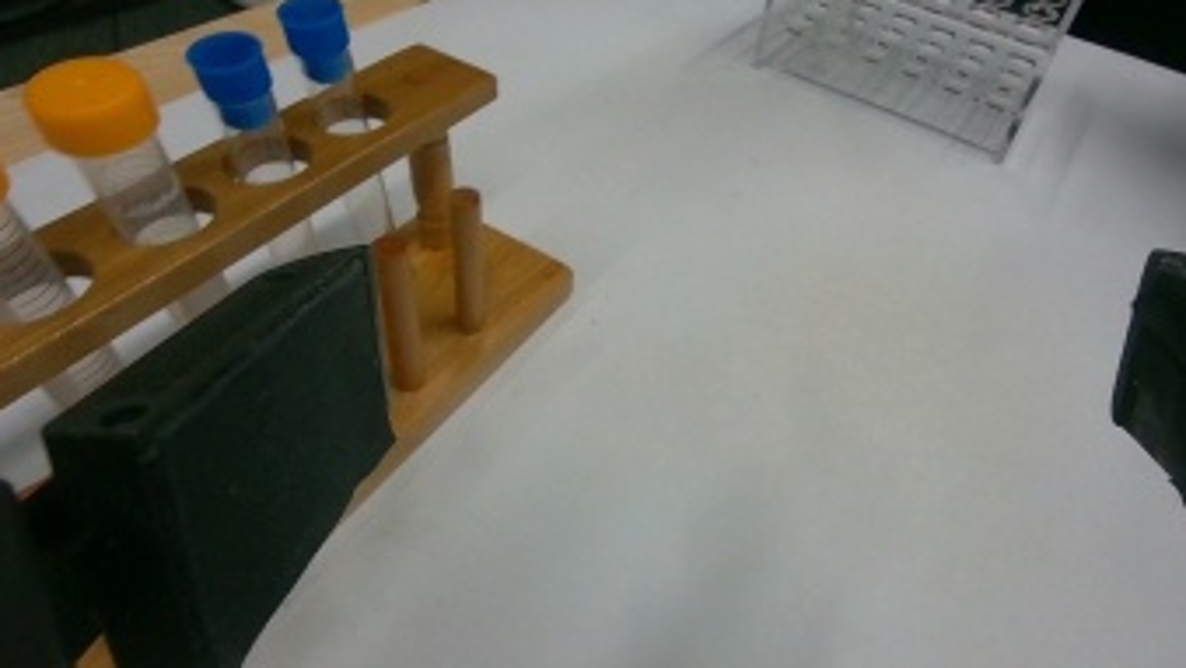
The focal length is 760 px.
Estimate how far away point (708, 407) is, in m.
0.267
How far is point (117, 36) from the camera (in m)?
1.504
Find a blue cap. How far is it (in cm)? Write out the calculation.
Pixel: (309, 12)
Edge pixels: (292, 46), (345, 28)
Span in pixels = √((345 − 292)² + (46 − 28)²) = 56 px
Physical span ≈ 1.4 cm
Depth = focal length × physical span ÷ span in pixels = 760 × 1.4 ÷ 56 = 19.0 cm
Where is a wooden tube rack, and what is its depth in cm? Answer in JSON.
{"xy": [425, 89], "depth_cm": 24.1}
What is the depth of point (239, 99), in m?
0.179
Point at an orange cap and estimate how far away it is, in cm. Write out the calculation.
Pixel: (89, 99)
Edge pixels: (68, 61), (113, 152)
Span in pixels = √((113 − 68)² + (152 − 61)²) = 102 px
Physical span ≈ 2.1 cm
Depth = focal length × physical span ÷ span in pixels = 760 × 2.1 ÷ 102 = 15.6 cm
